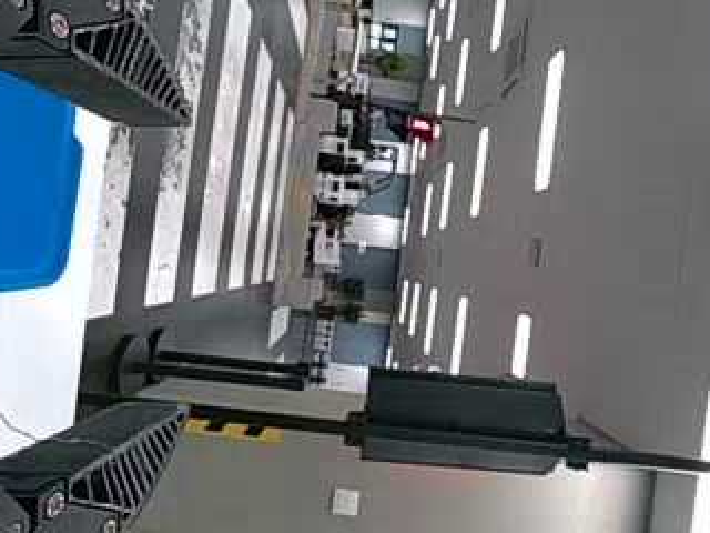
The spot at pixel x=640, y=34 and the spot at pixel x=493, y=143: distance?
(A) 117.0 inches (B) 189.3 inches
(A)
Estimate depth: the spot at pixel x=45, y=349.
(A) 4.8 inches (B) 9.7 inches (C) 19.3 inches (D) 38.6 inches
(C)
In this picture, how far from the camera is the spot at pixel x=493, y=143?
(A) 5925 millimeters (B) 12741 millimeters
(A)
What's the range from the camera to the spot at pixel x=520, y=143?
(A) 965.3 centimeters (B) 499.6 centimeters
(B)
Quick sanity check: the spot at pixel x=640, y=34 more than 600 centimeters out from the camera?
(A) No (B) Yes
(A)
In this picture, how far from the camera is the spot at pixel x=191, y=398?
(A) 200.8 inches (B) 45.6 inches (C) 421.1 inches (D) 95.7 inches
(D)
